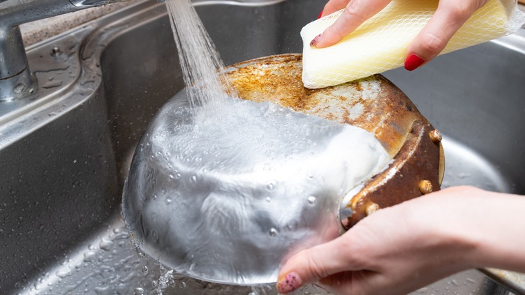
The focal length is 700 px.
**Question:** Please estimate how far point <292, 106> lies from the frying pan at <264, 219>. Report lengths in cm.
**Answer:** About 11.7 cm.

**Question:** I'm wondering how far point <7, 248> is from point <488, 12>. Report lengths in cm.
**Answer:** About 51.0 cm.

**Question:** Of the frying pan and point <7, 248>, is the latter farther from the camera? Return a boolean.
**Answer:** True

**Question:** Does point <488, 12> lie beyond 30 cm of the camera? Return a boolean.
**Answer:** True

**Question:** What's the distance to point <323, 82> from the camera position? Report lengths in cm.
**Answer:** About 60.1 cm.

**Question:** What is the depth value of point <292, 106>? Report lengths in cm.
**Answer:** About 58.8 cm.

